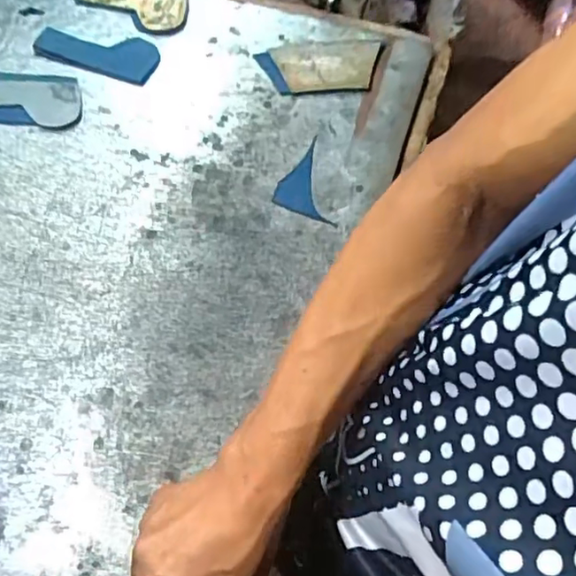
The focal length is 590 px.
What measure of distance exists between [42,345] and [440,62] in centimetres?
50.2

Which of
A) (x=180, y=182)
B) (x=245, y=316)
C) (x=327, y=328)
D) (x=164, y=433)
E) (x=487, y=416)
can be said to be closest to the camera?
(x=487, y=416)

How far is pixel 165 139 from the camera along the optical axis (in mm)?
594

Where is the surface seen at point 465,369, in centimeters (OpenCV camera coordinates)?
(8.7, 4.1, 30.0)

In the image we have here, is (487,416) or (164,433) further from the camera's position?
(164,433)

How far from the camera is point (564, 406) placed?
0.257m

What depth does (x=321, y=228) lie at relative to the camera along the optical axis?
1.842 feet

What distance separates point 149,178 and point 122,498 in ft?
0.985

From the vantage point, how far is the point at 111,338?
499 millimetres

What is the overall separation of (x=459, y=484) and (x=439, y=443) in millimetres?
26

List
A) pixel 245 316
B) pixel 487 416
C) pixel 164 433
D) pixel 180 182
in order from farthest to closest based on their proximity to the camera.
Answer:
pixel 180 182, pixel 245 316, pixel 164 433, pixel 487 416

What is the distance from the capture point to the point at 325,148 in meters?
0.601

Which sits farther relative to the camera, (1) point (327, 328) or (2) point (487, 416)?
(1) point (327, 328)

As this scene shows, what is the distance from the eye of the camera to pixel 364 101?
0.626 meters

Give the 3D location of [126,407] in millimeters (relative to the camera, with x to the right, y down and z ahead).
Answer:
(-135, 99, 475)

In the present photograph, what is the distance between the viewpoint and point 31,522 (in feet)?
1.411

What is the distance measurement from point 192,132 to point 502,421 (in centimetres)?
43.4

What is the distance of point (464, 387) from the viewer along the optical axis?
30.8cm

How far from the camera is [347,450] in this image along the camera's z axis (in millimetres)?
402

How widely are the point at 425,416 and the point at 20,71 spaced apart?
1.798 feet

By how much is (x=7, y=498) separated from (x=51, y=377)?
0.099 m

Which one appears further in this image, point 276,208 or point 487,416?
point 276,208

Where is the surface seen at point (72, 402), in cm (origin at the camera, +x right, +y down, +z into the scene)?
(-17.9, 9.4, 47.0)
